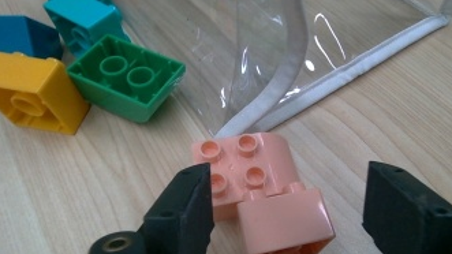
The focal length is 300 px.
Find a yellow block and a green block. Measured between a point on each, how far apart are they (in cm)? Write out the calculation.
Yellow block: pixel (33, 92), depth ≈ 12.4 cm
Green block: pixel (129, 77), depth ≈ 14.2 cm
Offset across the image ≈ 3.4 cm
Depth offset = 14.2 - 12.4 = 1.8 cm
Distance = √(offset across the image² + depth offset²) = √(3.4² + 1.8²) = 3.8 cm
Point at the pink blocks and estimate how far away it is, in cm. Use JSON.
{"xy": [262, 194], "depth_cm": 12.1}
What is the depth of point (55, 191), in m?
0.136
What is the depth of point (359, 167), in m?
0.154
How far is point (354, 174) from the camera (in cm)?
15.2
